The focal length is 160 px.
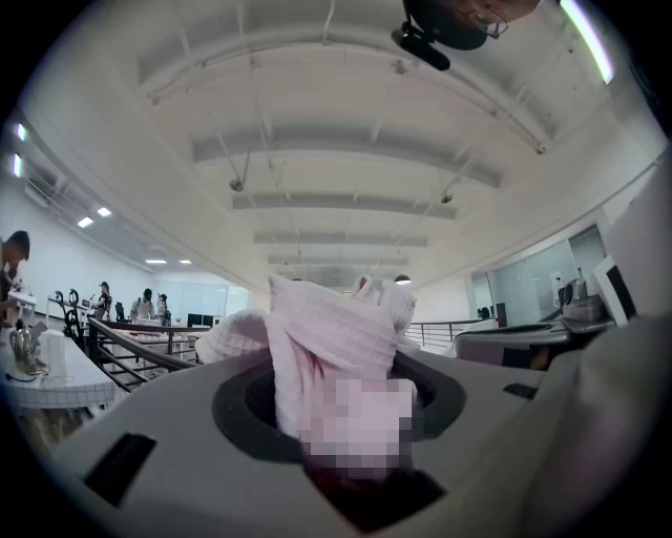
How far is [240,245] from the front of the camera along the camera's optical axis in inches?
148.92

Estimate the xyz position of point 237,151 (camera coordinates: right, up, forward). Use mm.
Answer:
(-1465, 1686, 1790)

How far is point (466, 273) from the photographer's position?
3696mm

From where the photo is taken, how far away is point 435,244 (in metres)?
4.748

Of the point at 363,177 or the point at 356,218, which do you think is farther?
the point at 356,218

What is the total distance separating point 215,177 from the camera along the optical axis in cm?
220.7

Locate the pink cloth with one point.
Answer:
(326, 337)

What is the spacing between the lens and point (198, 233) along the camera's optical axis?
2284mm

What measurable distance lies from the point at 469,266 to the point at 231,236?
19.568ft

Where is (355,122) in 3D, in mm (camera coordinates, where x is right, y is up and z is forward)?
(240, 1992, 1730)

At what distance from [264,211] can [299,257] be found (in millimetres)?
2250

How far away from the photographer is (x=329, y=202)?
334.9 centimetres

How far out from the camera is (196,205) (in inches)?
84.00

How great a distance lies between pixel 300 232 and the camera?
453.7 cm

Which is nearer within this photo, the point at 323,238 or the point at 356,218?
the point at 356,218

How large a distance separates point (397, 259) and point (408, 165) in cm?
416.8

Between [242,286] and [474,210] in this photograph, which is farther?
[242,286]

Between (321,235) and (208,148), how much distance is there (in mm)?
3461
